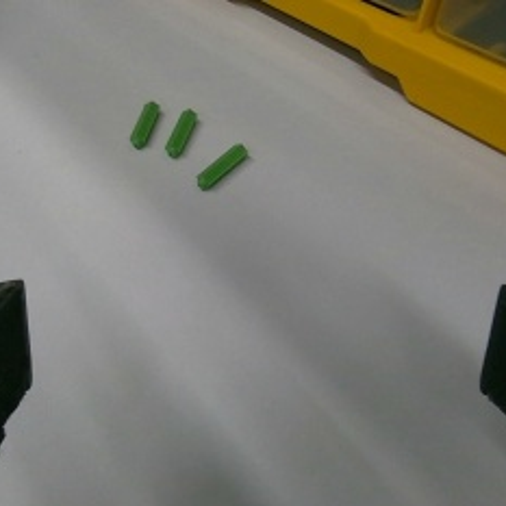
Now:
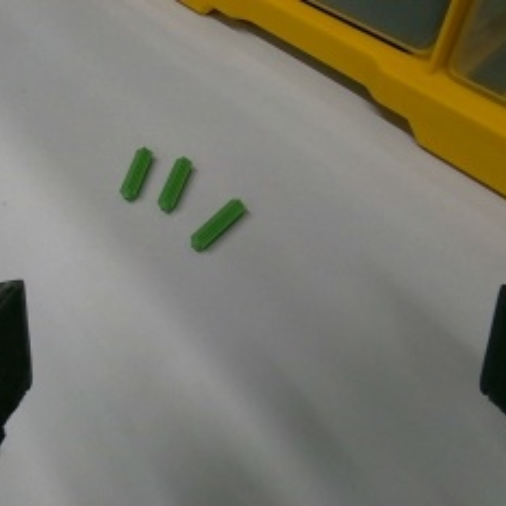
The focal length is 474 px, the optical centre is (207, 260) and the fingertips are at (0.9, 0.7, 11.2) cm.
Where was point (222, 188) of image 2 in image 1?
[225, 136]
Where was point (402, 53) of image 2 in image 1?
[392, 15]
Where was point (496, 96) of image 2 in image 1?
[480, 50]
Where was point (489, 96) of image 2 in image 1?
[474, 51]
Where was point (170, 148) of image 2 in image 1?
[176, 104]
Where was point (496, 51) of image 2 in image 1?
[478, 13]
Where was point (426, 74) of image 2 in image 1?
[415, 33]
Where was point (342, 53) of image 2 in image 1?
[336, 18]
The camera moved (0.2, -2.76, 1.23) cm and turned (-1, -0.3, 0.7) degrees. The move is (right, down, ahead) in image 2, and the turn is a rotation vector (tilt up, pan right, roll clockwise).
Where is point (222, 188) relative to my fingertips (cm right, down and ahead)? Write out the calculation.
Same point in image 1: (225, 136)
Lens distortion: small
Corrected for the turn = (225, 136) rotated by (1, 0.3, -0.7) degrees = (226, 127)
Shift in y = 127 - 188 = -61 px
Pixels from centre = 127 - 260 = -133 px
Depth = (focal length * move down - pixels from centre * move ahead) / shift = (474 * (-2.76) - (-133) * 1.23) / (-61) = (-1308.24 - (-163.59)) / (-61) = -1144.65 / (-61) = 18.8 cm
Right of the camera = (x - centre x) * depth / focal length = (222 - 207) * 18.8 / 474 = 0.6 cm
Down from the camera = (y - centre y) * depth / focal length = (188 - 260) * 18.8 / 474 = -2.9 cm
From the fingertips = (right, down, depth) - fingertips = (0.6, -2.9, 18.8) - (0.9, 0.7, 11.2) = (-0.3, -3.6, 7.6) cm
Between the fingers? no
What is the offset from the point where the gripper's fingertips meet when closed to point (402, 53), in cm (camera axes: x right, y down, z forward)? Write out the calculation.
Same point in image 1: (392, 15)
Lens distortion: small
Corrected for the turn = (392, 15) rotated by (1, 0.3, -0.7) degrees = (394, 2)
Shift in y = 2 - 53 = -51 px
Pixels from centre = 2 - 260 = -258 px
Depth = (focal length * move down - pixels from centre * move ahead) / shift = (474 * (-2.76) - (-258) * 1.23) / (-51) = (-1308.24 - (-317.34)) / (-51) = -990.9 / (-51) = 19.4 cm
Right of the camera = (x - centre x) * depth / focal length = (402 - 207) * 19.4 / 474 = 8.0 cm
Down from the camera = (y - centre y) * depth / focal length = (53 - 260) * 19.4 / 474 = -8.5 cm
From the fingertips = (right, down, depth) - fingertips = (8.0, -8.5, 19.4) - (0.9, 0.7, 11.2) = (7.1, -9.2, 8.2) cm
Between the fingers? no
